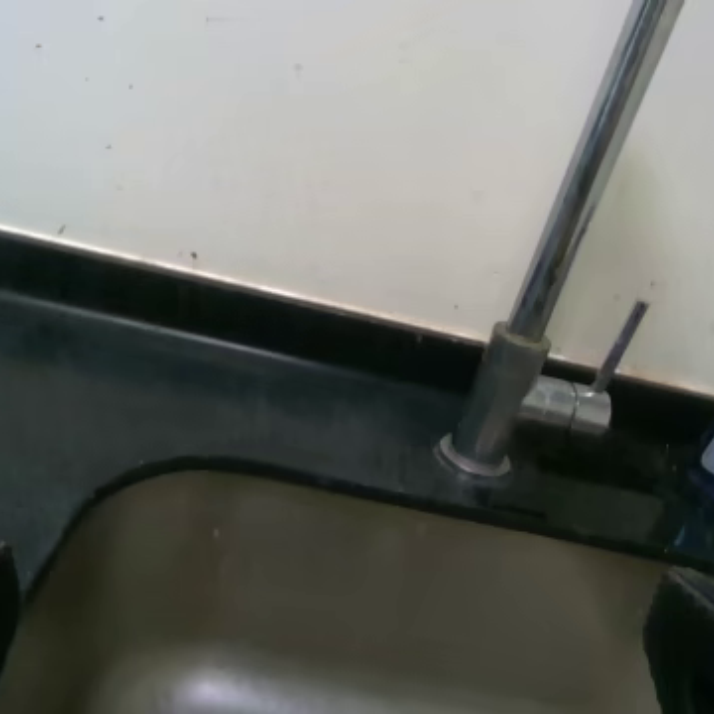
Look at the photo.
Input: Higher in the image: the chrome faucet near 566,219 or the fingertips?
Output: the chrome faucet near 566,219
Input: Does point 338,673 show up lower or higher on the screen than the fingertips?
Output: lower
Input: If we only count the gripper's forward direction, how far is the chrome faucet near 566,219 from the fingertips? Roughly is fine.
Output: approximately 30 centimetres
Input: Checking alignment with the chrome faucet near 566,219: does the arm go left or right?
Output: right
